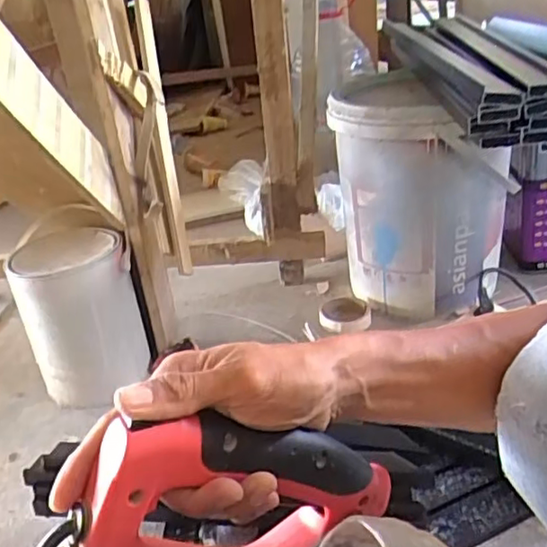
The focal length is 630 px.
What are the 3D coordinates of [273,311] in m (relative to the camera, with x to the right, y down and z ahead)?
(0.000, 0.070, 1.163)

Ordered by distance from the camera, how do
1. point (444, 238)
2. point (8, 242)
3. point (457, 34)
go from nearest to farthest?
point (444, 238) → point (457, 34) → point (8, 242)

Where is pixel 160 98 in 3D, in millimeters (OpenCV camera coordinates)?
(-151, -233, 839)

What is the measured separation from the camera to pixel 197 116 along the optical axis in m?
2.37

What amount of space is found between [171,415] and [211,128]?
199.8 cm

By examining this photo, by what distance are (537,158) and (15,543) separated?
0.93 meters

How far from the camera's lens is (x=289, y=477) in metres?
0.35

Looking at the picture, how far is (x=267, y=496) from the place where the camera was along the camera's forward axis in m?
0.34

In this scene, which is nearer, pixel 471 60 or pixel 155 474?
pixel 155 474

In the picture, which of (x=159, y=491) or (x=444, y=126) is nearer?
(x=159, y=491)

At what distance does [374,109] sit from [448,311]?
367 mm

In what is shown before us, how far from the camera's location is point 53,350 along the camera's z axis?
0.92m

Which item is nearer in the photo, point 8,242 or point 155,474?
point 155,474

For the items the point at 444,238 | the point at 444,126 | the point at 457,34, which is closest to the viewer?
the point at 444,126

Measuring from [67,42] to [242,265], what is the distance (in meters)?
0.51

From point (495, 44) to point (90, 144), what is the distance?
2.199 feet

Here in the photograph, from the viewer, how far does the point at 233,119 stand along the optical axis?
228.9 centimetres

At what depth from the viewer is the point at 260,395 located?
1.048ft

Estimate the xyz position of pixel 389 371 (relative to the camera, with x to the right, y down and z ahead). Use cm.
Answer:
(7.2, 6.1, 39.0)

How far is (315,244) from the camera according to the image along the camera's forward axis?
1165 mm

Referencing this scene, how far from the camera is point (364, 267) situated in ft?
3.54

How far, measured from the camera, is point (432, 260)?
1.01m

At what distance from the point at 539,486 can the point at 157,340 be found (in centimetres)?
75.3
